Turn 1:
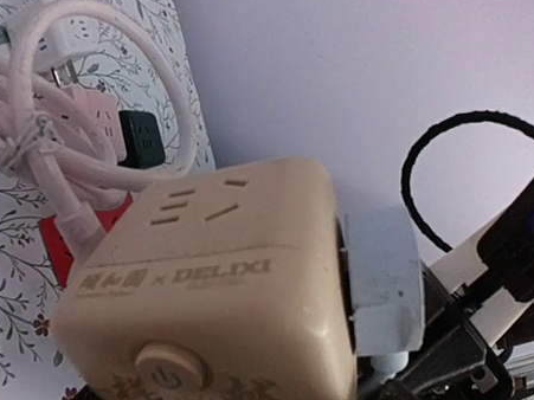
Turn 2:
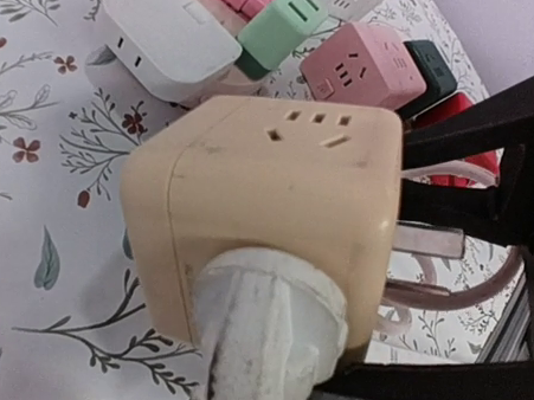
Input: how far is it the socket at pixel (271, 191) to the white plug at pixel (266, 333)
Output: 2.5 centimetres
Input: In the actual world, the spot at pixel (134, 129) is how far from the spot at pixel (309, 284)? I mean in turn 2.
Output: 15.9 centimetres
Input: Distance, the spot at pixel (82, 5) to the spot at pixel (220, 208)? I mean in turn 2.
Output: 19.9 centimetres
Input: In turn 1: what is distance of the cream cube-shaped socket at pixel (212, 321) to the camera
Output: 6.0 centimetres
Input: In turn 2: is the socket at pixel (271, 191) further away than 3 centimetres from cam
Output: yes
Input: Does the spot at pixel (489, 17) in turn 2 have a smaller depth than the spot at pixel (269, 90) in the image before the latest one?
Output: yes
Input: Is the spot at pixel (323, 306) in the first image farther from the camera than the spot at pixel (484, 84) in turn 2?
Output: no
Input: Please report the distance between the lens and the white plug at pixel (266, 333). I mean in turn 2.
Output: 6.4 centimetres
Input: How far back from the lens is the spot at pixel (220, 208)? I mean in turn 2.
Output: 7.5 centimetres
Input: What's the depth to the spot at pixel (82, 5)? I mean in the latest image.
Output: 20.3 centimetres
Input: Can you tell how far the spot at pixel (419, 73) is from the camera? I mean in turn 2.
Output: 30.3 centimetres
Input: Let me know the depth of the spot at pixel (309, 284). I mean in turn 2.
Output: 6.8 centimetres
